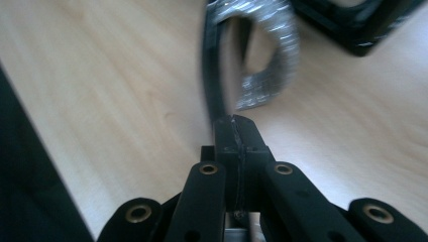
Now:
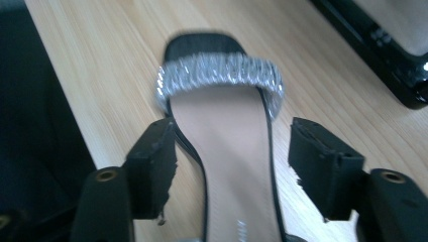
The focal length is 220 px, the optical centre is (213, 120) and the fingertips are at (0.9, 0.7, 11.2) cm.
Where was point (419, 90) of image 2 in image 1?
[358, 37]
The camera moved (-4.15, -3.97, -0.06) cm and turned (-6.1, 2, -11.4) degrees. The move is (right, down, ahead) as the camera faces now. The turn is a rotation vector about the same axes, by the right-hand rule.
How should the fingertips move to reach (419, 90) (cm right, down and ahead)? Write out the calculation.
Match in image 1: (358, 37)
Lens distortion: small
Without the rotation = (358, 37) rotated by (6.1, -2, 11.4) degrees = (369, 42)
Disparity in x = 369 - 419 = -50 px
Pixels from centre = 369 - 213 = 156 px
Depth = (focal length × move right - pixels from centre × move ahead) / disparity = (220 × (-4.15) - 156 × (-0.06)) / (-50) = (-913 - (-9.36)) / (-50) = -903.64 / (-50) = 18.1 cm
Right of the camera ≈ 17.1 cm
Down from the camera ≈ -2.5 cm
Offset = (right, down, depth) - fingertips = (17.1, -2.5, 18.1) - (0.9, 0.7, 11.2) = (16.2, -3.2, 6.9) cm
Between the fingers? no
